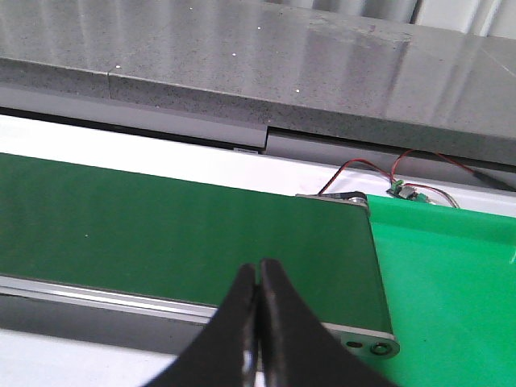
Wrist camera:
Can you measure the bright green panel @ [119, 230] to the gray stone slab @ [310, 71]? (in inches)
About 17 inches.
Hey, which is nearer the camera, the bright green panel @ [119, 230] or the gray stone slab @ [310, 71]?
The bright green panel.
